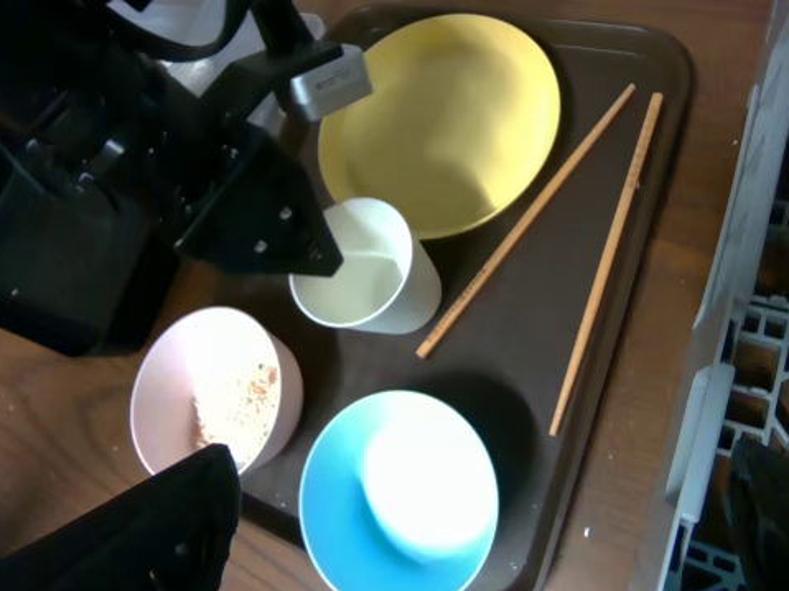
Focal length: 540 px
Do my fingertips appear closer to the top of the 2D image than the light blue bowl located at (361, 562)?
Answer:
Yes.
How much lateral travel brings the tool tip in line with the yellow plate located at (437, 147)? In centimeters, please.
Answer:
It comes to 2.8 centimeters to the left.
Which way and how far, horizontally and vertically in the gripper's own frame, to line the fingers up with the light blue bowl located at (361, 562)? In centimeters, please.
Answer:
To center the light blue bowl located at (361, 562) on the tool axis, the gripper moves 6.5 centimeters to the left and 20.3 centimeters down.
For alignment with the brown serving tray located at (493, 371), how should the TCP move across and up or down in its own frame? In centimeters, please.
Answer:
Move 1.3 centimeters to the right and 11.8 centimeters down.
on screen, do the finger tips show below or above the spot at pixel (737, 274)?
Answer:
The finger tips appear below the spot at pixel (737, 274) in the image.
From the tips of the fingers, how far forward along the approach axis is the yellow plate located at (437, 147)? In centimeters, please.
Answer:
33.7 centimeters.
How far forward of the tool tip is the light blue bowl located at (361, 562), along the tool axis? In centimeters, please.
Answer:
Looks like 14.7 centimeters.
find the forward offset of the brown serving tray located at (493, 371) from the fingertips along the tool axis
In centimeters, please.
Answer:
About 22.3 centimeters.
